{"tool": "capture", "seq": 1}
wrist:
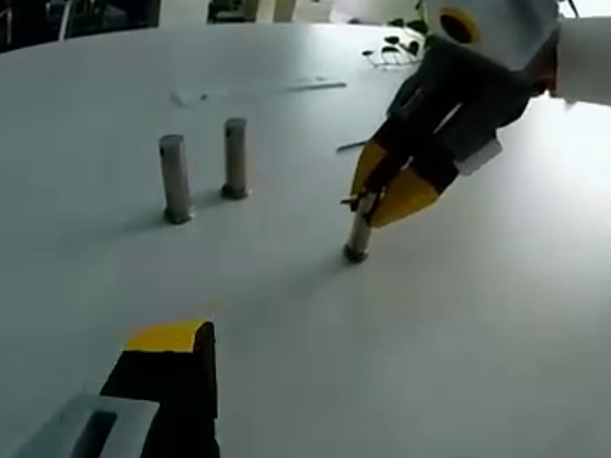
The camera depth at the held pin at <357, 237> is 261 mm.
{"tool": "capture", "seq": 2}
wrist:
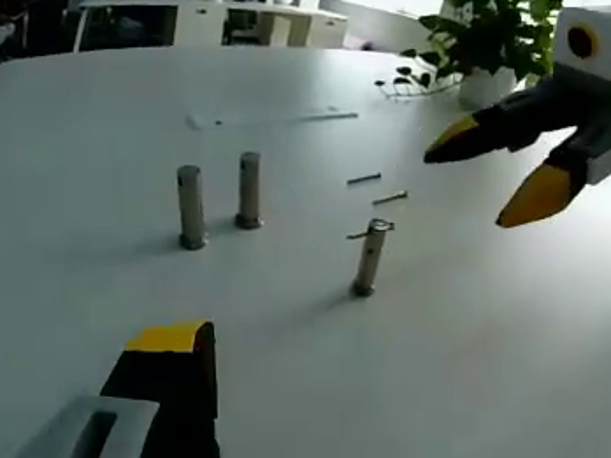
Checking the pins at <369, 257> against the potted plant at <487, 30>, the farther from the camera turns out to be the potted plant.
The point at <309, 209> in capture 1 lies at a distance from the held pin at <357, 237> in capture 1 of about 70 mm.
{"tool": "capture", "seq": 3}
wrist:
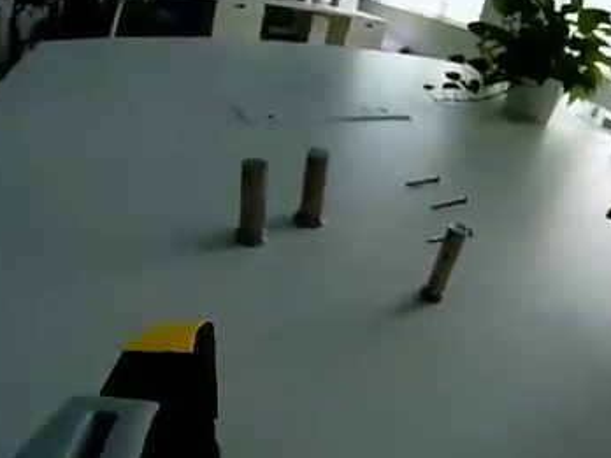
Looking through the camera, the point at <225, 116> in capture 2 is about 546 mm away.
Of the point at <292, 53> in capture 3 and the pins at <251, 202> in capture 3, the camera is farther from the point at <292, 53> in capture 3.
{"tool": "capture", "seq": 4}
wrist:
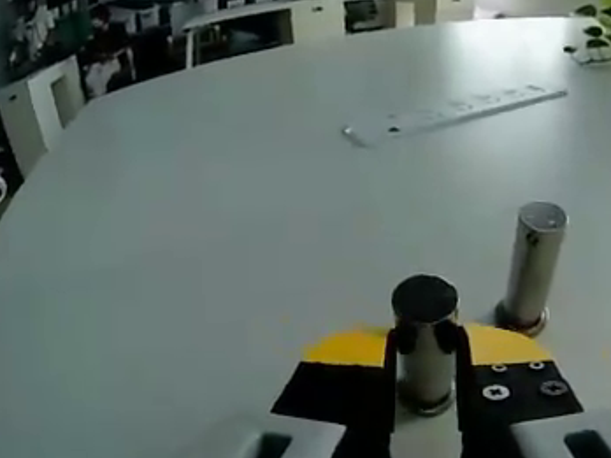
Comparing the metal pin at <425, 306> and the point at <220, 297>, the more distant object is the point at <220, 297>.
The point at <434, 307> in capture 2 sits 277 mm from the camera.
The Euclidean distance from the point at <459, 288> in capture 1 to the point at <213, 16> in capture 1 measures 4493 mm.
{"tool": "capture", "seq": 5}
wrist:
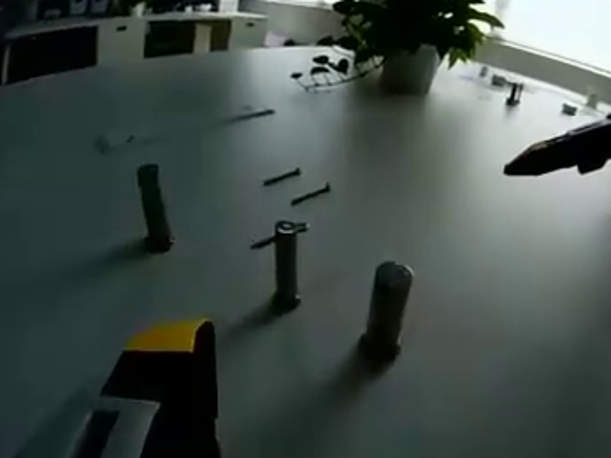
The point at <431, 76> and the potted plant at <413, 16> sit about 164 mm from each other.
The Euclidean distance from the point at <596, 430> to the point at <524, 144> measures 586 mm.
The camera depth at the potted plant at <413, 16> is 726 mm.
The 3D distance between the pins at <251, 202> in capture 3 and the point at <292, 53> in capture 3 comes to 760 mm.
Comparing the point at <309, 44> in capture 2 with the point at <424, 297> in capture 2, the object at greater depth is the point at <309, 44> in capture 2.
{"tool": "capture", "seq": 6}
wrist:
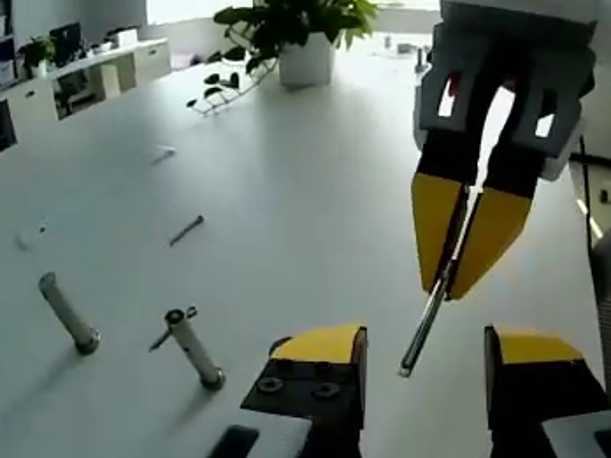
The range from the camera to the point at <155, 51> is 2908 mm.
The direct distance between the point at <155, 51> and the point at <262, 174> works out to 3134 mm.
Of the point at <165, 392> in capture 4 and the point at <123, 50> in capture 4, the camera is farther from the point at <123, 50> in capture 4.
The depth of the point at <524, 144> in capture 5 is 599 mm.
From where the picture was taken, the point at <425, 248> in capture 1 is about 289 mm away.
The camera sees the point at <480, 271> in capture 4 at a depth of 186 mm.
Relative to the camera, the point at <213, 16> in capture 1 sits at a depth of 3802 mm.
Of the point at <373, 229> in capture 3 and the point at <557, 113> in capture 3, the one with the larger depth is the point at <557, 113> in capture 3.
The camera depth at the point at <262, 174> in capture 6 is 473 mm.
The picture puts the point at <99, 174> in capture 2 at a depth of 370 mm.
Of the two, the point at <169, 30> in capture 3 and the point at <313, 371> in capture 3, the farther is the point at <169, 30> in capture 3.
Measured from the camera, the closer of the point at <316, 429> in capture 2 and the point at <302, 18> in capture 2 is the point at <316, 429> in capture 2.
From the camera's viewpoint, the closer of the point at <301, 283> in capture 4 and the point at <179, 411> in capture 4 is the point at <179, 411> in capture 4.
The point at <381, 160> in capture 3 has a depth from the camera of 451 mm.
